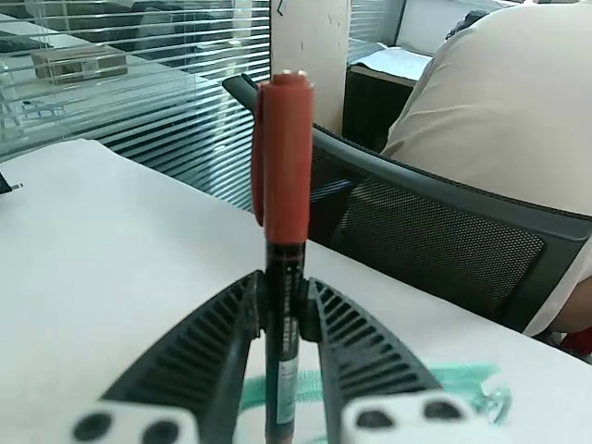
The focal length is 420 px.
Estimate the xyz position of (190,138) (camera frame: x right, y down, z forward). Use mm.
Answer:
(-290, -211, 1048)

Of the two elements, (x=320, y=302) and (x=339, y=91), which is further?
(x=339, y=91)

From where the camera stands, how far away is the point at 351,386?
0.09 m

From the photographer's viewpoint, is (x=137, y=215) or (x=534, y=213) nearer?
(x=534, y=213)

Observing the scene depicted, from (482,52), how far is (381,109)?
0.99m

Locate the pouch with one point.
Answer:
(462, 384)

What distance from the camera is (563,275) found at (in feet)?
1.42

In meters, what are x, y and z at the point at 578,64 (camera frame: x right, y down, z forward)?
(0.328, -0.190, 0.501)

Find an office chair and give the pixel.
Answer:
(435, 240)

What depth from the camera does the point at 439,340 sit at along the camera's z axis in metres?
0.45

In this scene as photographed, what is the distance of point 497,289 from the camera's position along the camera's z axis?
0.48 m

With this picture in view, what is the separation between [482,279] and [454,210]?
109 millimetres

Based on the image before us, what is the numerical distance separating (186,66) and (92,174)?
0.46 m

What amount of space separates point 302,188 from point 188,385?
0.191 ft

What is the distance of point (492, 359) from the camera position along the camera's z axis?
43.9 cm

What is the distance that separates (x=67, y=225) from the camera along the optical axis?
523 mm

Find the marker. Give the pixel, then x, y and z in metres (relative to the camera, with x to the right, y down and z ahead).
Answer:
(283, 139), at (-0.006, -0.022, 0.110)

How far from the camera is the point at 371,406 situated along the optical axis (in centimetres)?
8.1

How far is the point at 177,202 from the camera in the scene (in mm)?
592

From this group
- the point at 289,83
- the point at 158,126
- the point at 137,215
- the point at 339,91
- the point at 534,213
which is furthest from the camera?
the point at 339,91
